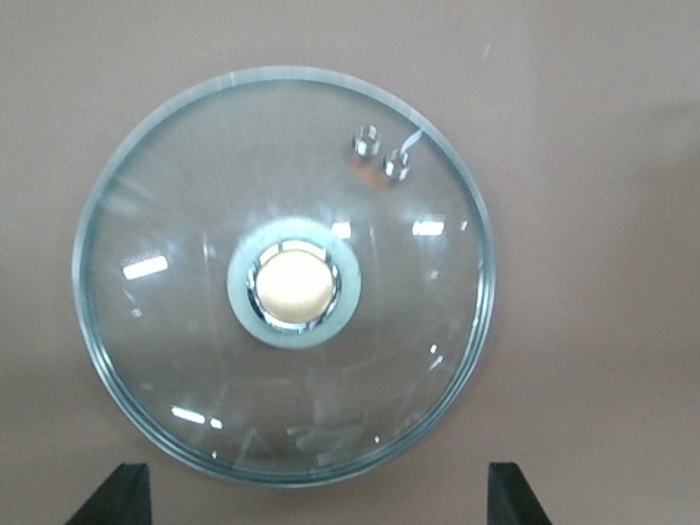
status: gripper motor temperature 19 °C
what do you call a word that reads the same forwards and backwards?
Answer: a palindrome
how far away is the lid seen at (176, 343) from the camera in this shot
Answer: approximately 32.7 cm
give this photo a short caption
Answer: a clear glass lid seen from above on a plain surface.
From this vantage point, how far off is the spot at (505, 473)?
Answer: approximately 13.9 cm
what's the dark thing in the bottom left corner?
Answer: a gripper finger
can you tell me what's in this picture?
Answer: a round glass lid with a pale knob in the middle is lying on a plain brownish surface, with two dark gripper tips at the bottom edge.
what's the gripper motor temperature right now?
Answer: the gripper motor is at 19 °C.
